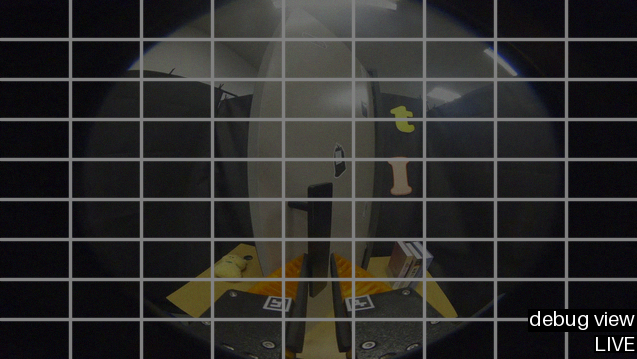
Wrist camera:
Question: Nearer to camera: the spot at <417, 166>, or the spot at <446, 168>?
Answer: The spot at <446, 168>

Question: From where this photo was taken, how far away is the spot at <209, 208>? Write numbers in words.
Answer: One hundred three centimetres

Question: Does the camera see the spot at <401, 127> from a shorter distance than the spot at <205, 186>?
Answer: No

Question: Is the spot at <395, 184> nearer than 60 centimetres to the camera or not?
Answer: No

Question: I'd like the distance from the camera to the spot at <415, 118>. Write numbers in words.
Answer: One hundred fifteen centimetres

